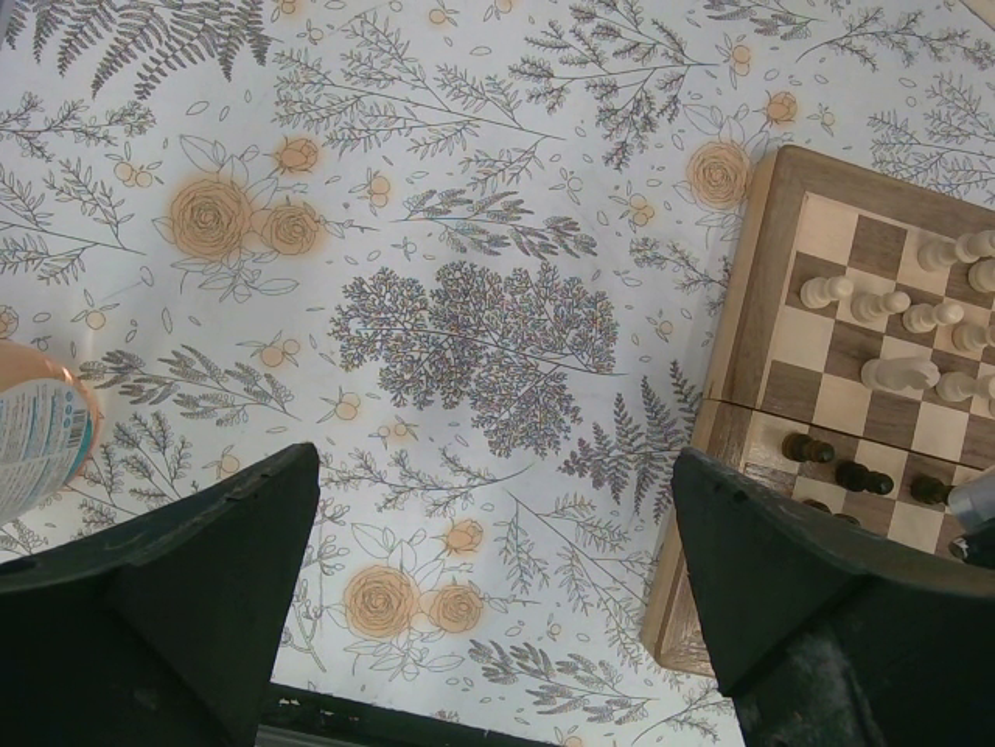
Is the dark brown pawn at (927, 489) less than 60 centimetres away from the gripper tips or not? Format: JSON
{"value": true}
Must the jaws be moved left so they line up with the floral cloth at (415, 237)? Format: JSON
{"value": true}
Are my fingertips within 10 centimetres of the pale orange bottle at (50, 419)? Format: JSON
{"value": false}
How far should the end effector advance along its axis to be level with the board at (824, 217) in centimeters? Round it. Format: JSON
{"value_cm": 20}
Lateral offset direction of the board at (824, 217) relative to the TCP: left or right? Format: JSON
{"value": "right"}
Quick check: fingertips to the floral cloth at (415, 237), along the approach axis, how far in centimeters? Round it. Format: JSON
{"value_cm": 19}
